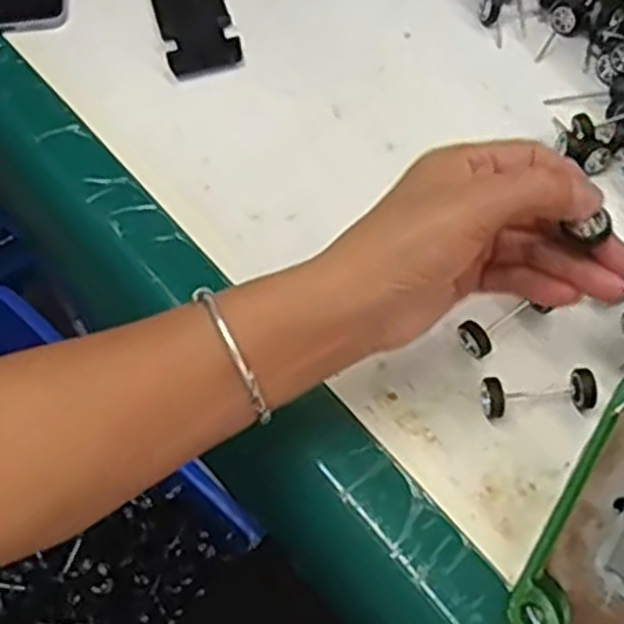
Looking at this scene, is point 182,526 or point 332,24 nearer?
point 332,24

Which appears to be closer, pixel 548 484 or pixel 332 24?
pixel 548 484

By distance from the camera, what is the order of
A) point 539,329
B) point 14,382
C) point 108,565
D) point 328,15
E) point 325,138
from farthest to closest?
point 108,565
point 328,15
point 325,138
point 539,329
point 14,382

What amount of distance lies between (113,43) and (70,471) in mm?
320

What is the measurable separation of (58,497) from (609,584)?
22.6 cm

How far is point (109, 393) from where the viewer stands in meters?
0.338

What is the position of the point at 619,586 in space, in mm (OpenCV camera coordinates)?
(126, 111, 355)

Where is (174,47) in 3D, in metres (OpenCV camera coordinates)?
(-0.090, -0.173, 0.546)

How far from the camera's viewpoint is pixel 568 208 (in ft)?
1.134

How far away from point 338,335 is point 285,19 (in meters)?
0.291

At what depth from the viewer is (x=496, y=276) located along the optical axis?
390 millimetres

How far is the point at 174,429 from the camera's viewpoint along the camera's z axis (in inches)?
13.87

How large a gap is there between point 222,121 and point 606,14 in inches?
9.79

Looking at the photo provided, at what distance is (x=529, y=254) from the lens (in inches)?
14.92

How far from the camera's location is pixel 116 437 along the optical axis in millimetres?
337

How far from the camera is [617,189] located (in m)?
0.487

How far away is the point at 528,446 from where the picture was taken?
1.374 feet

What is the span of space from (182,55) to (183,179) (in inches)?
3.95

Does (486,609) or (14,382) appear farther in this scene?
(486,609)

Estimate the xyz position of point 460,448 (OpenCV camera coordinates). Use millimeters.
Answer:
(73, 66, 420)

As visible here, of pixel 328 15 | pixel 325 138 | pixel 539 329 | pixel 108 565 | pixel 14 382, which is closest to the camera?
pixel 14 382

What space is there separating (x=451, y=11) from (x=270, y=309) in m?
0.315

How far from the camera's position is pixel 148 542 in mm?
1008
